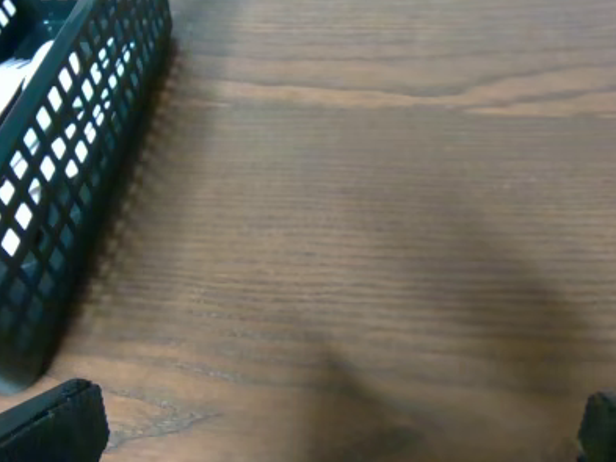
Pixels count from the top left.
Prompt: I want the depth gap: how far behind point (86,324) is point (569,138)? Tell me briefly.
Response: 4.5 cm farther.

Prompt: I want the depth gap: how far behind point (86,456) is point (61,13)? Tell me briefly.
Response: 27.1 cm farther.

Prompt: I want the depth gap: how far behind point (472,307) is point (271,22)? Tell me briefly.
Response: 14.2 cm farther.

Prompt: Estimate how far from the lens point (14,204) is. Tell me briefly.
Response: Looks like 18.4 cm.

